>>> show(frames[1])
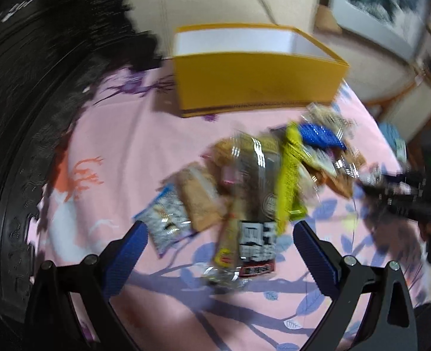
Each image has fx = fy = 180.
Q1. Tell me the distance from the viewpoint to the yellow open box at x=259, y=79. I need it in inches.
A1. 10.2

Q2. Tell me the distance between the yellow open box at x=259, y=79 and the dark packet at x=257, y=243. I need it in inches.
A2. 9.5

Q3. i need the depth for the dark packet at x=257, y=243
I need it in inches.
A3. 6.3

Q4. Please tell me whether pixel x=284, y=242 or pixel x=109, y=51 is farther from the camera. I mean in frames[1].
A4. pixel x=109, y=51

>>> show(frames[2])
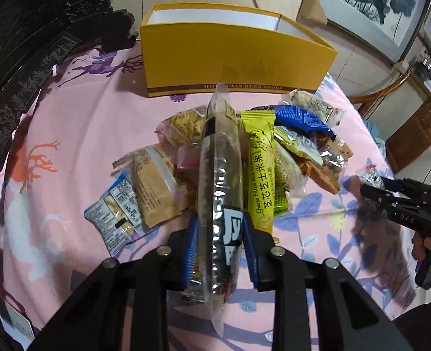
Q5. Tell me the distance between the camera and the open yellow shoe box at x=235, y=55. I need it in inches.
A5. 8.6

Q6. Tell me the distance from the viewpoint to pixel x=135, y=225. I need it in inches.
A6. 6.2

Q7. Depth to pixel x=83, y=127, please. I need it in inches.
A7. 8.6

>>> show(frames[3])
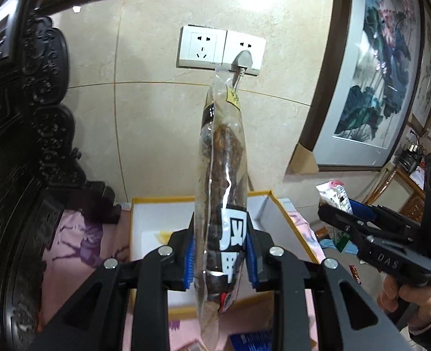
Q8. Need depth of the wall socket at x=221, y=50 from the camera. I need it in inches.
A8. 11.7

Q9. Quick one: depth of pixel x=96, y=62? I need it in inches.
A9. 10.0

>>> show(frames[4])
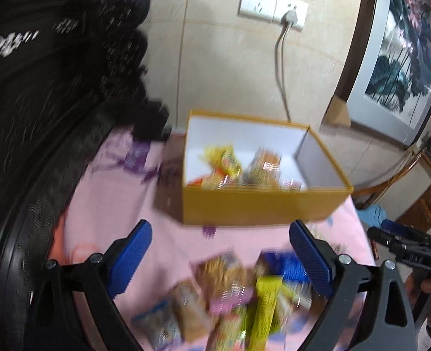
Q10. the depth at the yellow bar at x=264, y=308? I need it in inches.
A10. 7.7

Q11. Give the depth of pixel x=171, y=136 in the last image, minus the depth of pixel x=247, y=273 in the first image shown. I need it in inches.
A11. 14.1

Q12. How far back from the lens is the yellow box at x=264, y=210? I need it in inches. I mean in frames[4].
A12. 11.6

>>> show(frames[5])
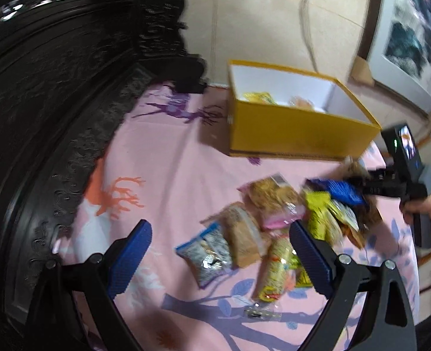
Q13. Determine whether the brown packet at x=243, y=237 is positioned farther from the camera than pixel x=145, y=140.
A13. No

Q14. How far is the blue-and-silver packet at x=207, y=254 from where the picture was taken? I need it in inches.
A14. 8.7

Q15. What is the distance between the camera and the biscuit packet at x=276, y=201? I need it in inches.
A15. 9.8

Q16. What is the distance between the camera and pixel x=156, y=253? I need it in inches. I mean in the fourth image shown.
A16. 11.1

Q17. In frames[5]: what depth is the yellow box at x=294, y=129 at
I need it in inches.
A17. 11.1

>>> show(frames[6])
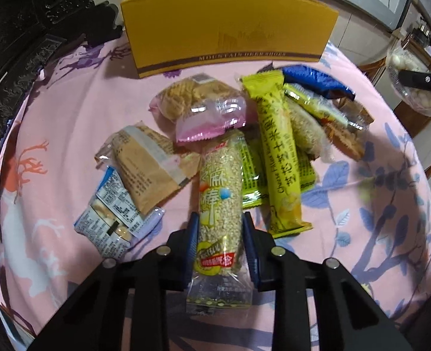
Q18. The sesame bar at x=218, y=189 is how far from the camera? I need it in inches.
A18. 4.6

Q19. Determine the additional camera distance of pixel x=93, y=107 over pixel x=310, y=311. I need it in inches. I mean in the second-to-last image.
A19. 3.6

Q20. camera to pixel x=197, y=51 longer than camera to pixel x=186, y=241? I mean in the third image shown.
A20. Yes

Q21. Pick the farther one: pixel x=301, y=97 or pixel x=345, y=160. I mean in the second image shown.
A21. pixel x=301, y=97

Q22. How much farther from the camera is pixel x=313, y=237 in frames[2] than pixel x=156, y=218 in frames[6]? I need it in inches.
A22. 2.0

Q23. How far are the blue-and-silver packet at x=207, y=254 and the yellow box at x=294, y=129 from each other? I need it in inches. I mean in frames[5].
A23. 9.3

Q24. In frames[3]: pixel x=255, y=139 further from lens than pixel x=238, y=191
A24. Yes

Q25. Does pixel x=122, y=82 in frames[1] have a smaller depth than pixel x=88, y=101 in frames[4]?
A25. No

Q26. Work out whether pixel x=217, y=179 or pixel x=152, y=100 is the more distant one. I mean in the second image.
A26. pixel x=152, y=100

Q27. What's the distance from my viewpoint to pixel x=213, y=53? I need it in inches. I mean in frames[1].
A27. 8.4

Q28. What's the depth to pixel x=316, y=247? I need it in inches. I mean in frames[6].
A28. 5.2

